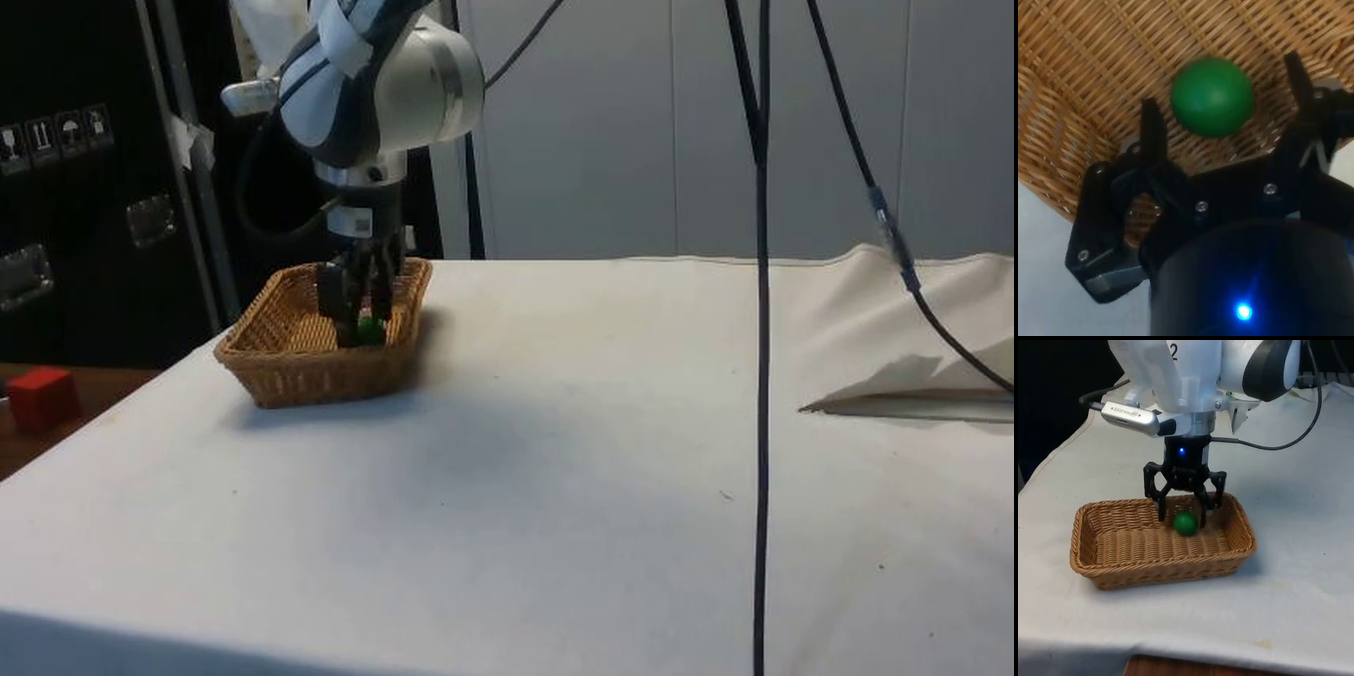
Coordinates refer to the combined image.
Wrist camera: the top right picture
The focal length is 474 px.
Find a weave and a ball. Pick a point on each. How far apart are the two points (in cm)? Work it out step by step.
Weave: at (1031, 55), depth ≈ 26.5 cm
Ball: at (1212, 95), depth ≈ 23.3 cm
Gap across the image ≈ 10.1 cm
Depth gap = 26.5 − 23.3 = 3.2 cm
Total distance = √(gap across the image² + depth gap²) = √(10.1² + 3.2²) = 10.6 cm
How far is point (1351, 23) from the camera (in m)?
0.260
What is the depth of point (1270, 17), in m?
0.256
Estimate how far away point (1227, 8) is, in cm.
25.3
